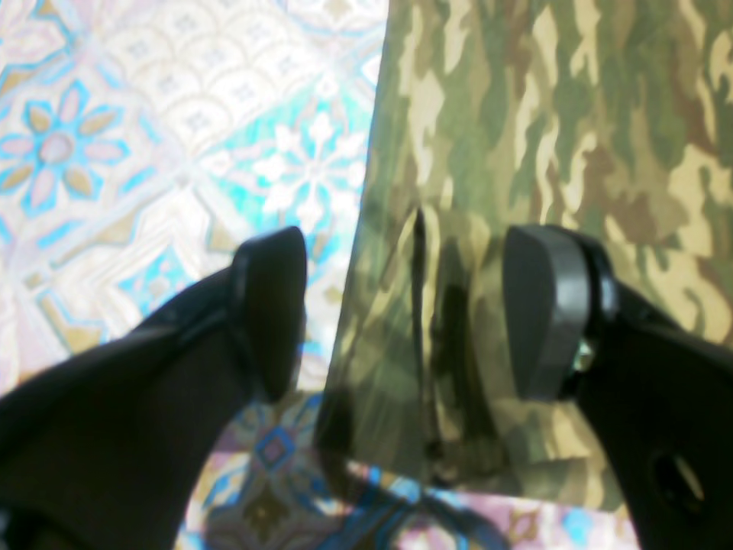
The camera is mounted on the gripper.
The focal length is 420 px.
How far is pixel (582, 194) away from the T-shirt at (610, 153) in centimeters? Roughly is fine.
About 3 centimeters apart.

Which one is farther, camera-wise: pixel (176, 501) or the tablecloth at (113, 153)?
The tablecloth at (113, 153) is further.

Report the point-to-point distance between pixel (176, 501) and the tablecloth at (113, 153). In centimeters, please. Roughly is fine.
Roughly 21 centimeters.

Tell me how far into the scene the T-shirt at (610, 153) sits, measured from the camera. In centimeters, please. Roughly is fine.
Roughly 20 centimeters from the viewpoint.

How far does pixel (38, 189) lie from the point of view of this shot in centimeters? Roughly is fine.
It's 22 centimeters away.

How far does pixel (426, 228) lie from the point of view of this shot in centimeters? Roughly is fine.
Maybe 19 centimeters.

How far back from the lens is pixel (142, 296) in centimeters? Roughly is fine.
20 centimeters or so.

Pixel (666, 234) or pixel (279, 140): which one is farther away from the camera?
Pixel (279, 140) is more distant.

